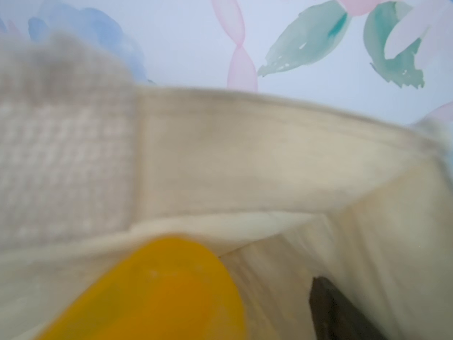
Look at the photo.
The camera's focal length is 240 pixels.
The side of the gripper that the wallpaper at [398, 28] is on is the right.
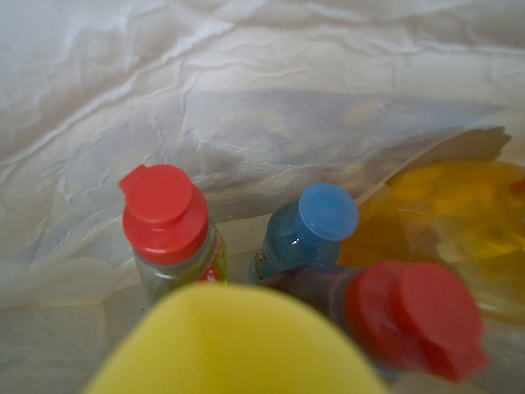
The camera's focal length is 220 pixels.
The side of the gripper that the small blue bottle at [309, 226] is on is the right.
